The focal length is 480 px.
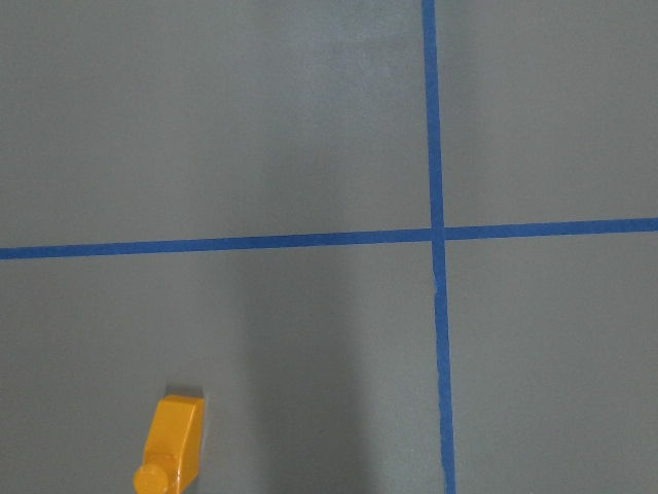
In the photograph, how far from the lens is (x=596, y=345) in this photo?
1.188 ft

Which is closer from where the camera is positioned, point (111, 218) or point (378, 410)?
point (378, 410)

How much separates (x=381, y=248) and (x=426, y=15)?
0.625 ft

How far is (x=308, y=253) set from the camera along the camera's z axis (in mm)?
388

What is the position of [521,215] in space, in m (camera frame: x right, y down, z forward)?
(0.149, -0.023, 0.370)

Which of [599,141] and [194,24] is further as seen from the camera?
[194,24]

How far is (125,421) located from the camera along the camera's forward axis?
1.317 ft

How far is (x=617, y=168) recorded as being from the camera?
36.3 centimetres

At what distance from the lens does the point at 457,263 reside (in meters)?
0.375

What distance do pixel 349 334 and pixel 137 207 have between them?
0.209 metres

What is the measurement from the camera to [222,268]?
1.298 feet

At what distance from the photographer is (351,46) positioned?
388mm

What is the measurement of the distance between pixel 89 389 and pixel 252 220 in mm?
201

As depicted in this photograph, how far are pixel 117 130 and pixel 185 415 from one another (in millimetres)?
245

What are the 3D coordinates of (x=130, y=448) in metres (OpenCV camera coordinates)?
(-0.169, 0.171, 0.400)

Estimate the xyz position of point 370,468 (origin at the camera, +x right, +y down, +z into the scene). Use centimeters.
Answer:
(3.2, 17.8, 37.8)

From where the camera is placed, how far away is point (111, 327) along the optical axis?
40.5 centimetres

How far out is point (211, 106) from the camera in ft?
1.311

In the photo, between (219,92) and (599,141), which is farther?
(219,92)

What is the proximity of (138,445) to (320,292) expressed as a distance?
20.1 centimetres

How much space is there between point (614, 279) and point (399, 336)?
0.554ft
